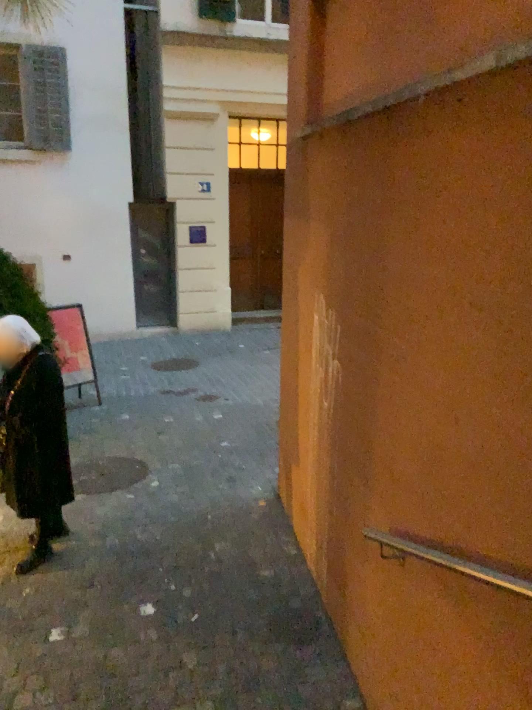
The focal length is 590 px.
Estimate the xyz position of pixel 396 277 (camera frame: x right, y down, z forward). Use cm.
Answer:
(47, -25, 210)

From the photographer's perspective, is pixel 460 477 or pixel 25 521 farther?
pixel 25 521

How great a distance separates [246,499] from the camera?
434 cm

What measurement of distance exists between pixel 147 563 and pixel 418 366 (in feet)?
7.79

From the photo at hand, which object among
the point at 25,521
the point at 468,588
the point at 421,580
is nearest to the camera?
the point at 468,588

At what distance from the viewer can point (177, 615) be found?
10.3 ft

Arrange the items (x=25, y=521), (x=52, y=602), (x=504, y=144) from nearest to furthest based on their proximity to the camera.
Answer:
(x=504, y=144)
(x=52, y=602)
(x=25, y=521)

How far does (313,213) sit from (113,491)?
8.50 feet

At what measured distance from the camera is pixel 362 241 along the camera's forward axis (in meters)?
2.41

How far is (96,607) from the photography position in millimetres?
3184

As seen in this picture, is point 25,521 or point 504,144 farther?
point 25,521

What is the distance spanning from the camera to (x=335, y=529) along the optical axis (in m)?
2.96

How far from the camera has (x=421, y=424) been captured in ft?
6.36

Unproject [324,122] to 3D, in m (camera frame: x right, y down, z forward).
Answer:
(0.29, -1.10, 2.88)

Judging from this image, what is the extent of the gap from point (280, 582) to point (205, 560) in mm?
498

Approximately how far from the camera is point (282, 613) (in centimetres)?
315

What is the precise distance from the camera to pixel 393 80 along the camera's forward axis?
2266mm

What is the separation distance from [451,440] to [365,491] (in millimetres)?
809

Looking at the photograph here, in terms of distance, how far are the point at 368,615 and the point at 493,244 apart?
172 centimetres

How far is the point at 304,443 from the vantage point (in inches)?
137

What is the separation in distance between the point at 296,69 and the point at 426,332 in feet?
7.73

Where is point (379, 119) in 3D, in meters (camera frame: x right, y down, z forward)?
(0.43, -0.84, 2.19)

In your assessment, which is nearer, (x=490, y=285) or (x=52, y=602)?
(x=490, y=285)
